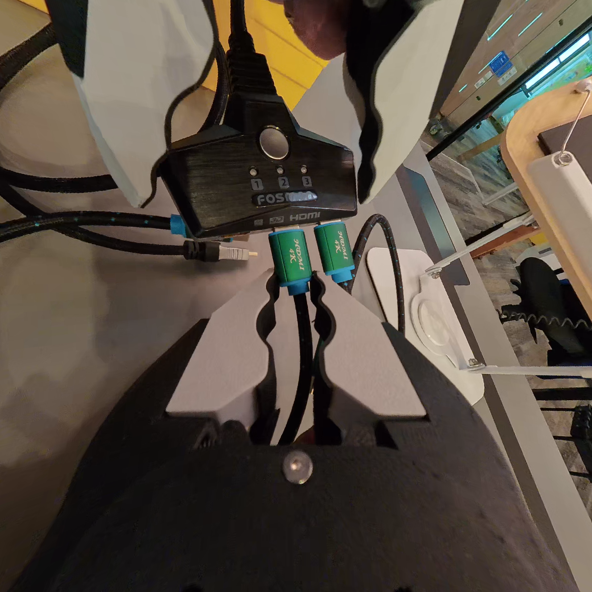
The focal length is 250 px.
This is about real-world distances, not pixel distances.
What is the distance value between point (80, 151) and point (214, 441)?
22.2cm

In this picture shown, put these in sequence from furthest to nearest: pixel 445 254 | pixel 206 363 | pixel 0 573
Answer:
pixel 445 254 → pixel 0 573 → pixel 206 363

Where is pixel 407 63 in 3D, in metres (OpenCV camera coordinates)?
(0.039, -0.081, 0.086)

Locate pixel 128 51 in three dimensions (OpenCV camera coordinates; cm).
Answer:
(-4.5, -6.5, 6.6)

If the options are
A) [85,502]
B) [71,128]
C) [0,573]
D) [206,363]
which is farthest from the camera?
[71,128]

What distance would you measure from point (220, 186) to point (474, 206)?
399.3 centimetres

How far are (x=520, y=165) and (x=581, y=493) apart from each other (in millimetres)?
3249

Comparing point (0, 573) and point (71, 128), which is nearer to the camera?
point (0, 573)

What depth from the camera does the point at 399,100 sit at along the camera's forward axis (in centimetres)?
9.7

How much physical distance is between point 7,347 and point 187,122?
22.7 cm

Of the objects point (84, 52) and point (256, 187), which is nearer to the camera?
point (84, 52)

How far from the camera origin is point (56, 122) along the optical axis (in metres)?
0.174

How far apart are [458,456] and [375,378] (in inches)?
0.96

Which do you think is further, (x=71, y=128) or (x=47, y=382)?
(x=71, y=128)

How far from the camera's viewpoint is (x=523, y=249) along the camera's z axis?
369.5 cm

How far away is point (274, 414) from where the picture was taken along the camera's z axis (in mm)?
182

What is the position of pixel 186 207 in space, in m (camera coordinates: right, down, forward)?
(-0.045, -0.037, 0.103)

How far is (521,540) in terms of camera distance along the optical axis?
0.144 feet

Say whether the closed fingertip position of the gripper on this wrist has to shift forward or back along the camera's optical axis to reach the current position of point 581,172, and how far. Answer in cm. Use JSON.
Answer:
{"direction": "forward", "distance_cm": 3.5}

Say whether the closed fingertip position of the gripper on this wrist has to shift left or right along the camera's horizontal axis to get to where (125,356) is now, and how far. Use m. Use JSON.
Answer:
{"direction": "left", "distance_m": 0.102}

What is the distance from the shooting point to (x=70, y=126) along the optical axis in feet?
0.582

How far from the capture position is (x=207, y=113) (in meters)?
0.255

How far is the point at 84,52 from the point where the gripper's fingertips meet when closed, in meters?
0.115

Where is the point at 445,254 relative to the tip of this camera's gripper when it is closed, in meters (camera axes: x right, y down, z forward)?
(0.274, -0.061, 0.303)

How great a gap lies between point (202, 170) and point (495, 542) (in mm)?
132

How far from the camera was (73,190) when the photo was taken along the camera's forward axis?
0.434 feet

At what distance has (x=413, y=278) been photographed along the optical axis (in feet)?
1.169
